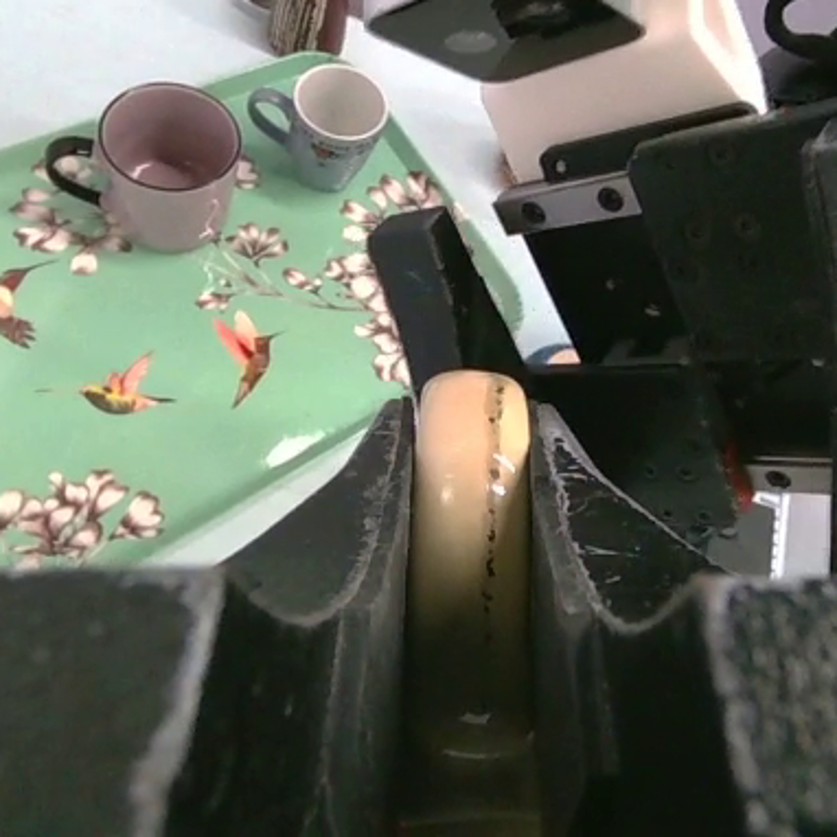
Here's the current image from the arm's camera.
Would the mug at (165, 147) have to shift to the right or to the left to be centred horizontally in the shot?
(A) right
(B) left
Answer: A
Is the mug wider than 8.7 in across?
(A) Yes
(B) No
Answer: B
